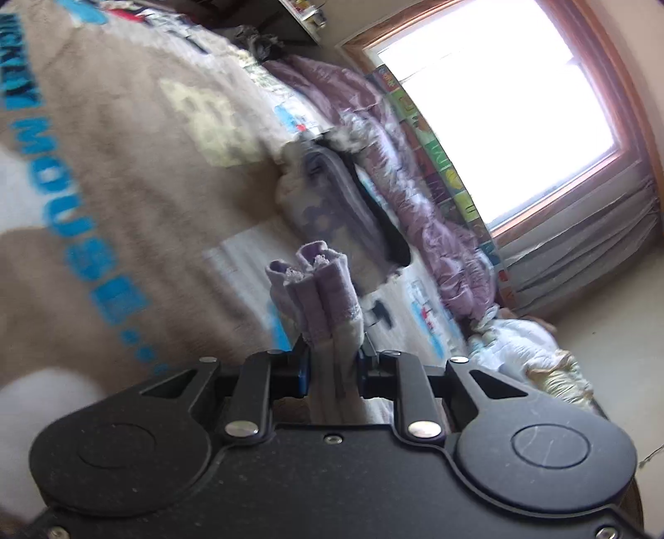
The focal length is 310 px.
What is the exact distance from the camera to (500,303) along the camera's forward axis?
1.76 m

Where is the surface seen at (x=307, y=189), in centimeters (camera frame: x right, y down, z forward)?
(-3.1, -9.0, 34.9)

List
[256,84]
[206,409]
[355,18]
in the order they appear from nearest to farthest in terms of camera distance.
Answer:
[206,409] < [256,84] < [355,18]

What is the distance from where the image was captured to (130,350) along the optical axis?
130 mm

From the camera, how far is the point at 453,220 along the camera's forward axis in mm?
1671

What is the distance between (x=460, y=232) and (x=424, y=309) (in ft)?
3.04

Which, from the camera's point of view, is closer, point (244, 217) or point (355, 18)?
point (244, 217)

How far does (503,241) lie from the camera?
1700mm

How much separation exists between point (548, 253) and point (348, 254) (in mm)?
1776

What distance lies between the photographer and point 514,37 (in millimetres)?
1268

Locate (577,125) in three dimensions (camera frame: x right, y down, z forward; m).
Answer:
(1.595, -0.928, 1.391)

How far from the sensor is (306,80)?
121.7 cm

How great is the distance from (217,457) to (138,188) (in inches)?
7.90

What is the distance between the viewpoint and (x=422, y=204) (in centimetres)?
141.1

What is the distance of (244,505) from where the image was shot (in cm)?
3.9

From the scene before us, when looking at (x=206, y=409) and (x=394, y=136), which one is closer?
(x=206, y=409)

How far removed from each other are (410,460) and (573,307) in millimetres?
2346
